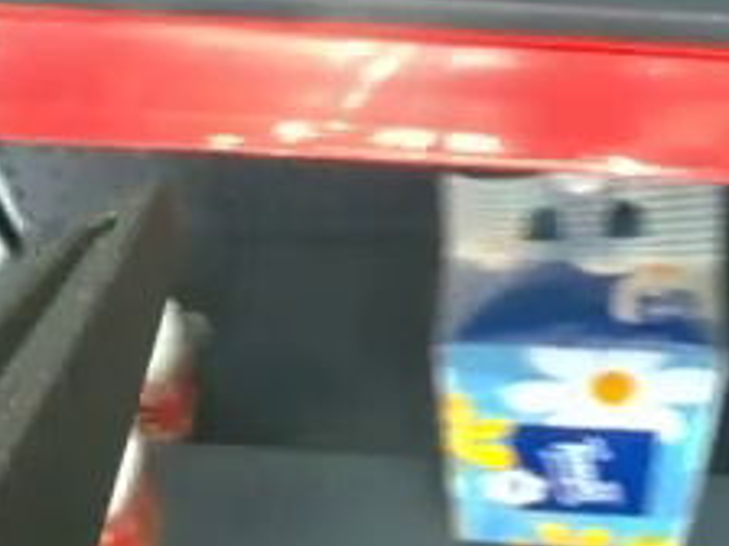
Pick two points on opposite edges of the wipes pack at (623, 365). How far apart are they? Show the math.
Real span ~ 14.0 cm
Edge pixels: (436, 357), (728, 371)
Span in the image = sqrt((728 - 436)**2 + (371 - 357)**2) = 292 px
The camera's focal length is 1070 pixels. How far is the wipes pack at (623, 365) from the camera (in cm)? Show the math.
Depth = focal length * real span / span in the image = 1070 * 14.0 / 292 = 51.3 cm
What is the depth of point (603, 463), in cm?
57.3
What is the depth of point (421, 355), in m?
0.757
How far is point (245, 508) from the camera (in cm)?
67.5
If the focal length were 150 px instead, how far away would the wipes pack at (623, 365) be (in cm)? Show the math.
Depth = focal length * real span / span in the image = 150 * 14.0 / 292 = 7.2 cm
